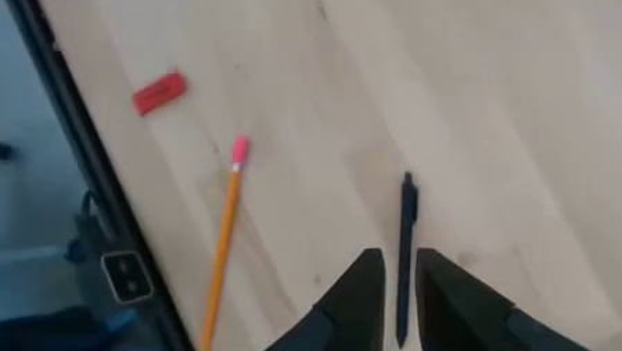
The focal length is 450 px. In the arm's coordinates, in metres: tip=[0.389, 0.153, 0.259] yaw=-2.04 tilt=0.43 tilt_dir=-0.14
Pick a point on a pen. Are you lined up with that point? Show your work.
Pen: at (403, 253)
Where the gripper would land: (427, 227)
Gap right in the image ≈ -0.020 m
Gap up in the image ≈ -0.021 m
Image right, in the arm's axes = (cos(yaw), sin(yaw)) = (cos(-2.04), sin(-2.04)) = (-0.452, -0.892)
Image up, in the arm's axes = (-sin(yaw), cos(yaw)) = (0.892, -0.452)
Move = gap right × image right + gap up × image up = -0.020 × (-0.452, -0.892) + (-0.021) × (0.892, -0.452) = (-0.010, 0.027) m
Target = tip + move = (0.389, 0.153) + (-0.010, 0.027) = (0.379, 0.180) m
Distance to move = √((-0.010)² + 0.027²) = 0.029 m
Lined up (within 0.02 m)? 0.029 ≥ 0.02, so no
